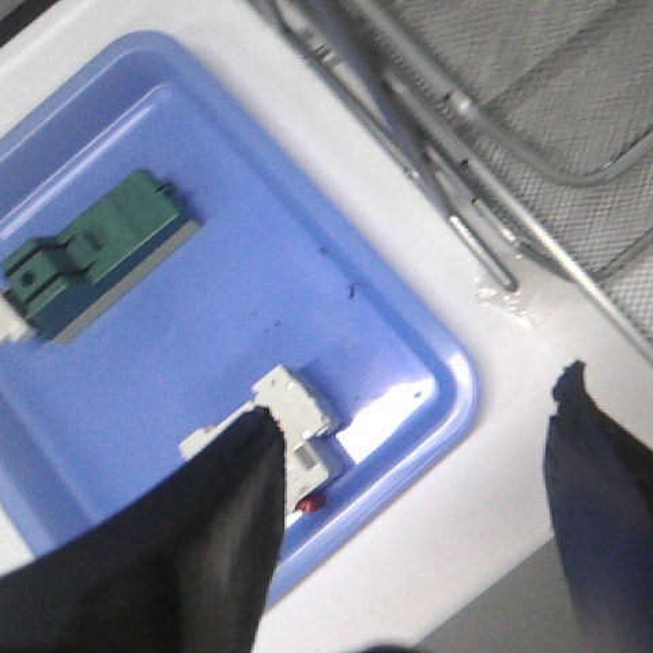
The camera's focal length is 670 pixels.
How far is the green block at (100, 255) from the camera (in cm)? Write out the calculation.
Actual size ≈ 5.0 cm
Endpoints: (72, 223), (128, 287)
Size in the image = sqrt((128 - 72)^2 + (287 - 223)^2) = 85 px
Distance = focal length * actual size / size in the image = 670 * 5.0 / 85 = 39.4 cm
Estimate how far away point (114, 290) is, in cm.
41.7
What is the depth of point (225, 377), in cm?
40.9
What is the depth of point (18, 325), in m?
0.392
